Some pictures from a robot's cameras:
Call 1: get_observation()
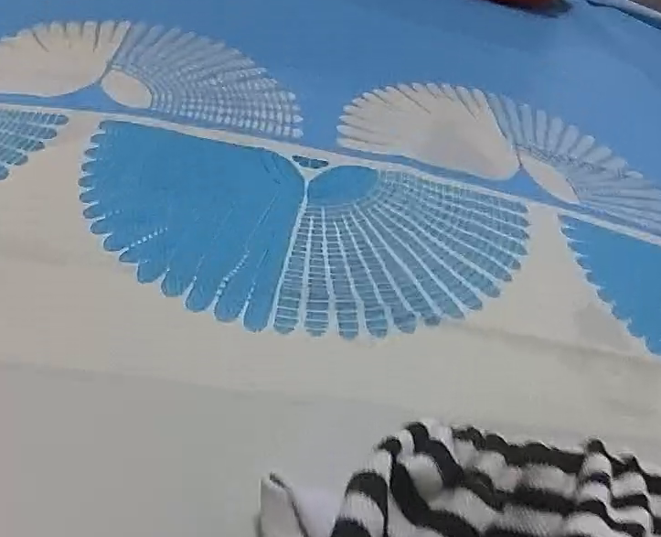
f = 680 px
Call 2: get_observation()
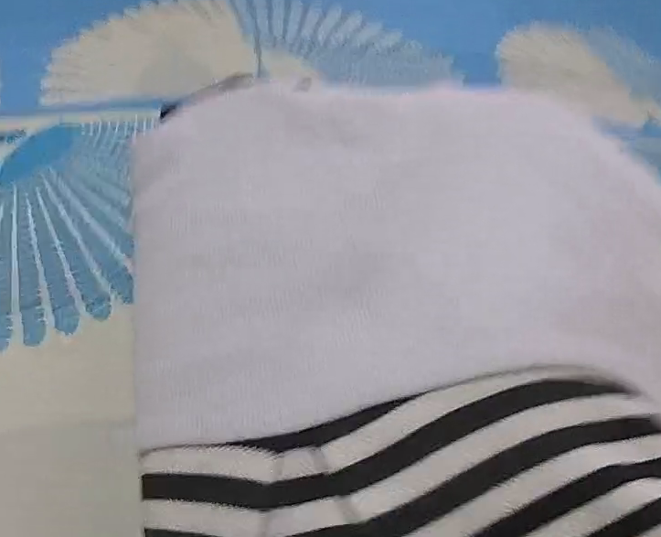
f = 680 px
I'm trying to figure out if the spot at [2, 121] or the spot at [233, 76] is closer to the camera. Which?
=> the spot at [2, 121]
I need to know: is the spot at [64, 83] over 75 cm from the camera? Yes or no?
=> no
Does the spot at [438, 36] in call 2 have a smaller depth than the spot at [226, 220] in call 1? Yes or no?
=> no
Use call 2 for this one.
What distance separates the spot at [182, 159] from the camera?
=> about 23.6 cm
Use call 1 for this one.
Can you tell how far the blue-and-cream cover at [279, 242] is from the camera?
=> about 37.6 cm
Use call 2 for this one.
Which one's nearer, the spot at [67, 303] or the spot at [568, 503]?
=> the spot at [568, 503]
